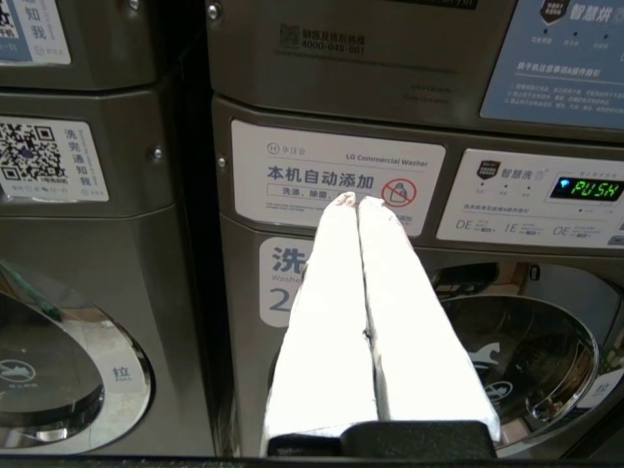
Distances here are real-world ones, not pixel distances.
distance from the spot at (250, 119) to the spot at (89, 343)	0.41 m.
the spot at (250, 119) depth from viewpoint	0.37 m.
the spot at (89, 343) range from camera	0.58 m.
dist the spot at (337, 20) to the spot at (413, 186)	0.16 m.
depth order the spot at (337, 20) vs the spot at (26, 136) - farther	The spot at (26, 136).
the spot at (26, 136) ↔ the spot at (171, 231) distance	0.16 m.
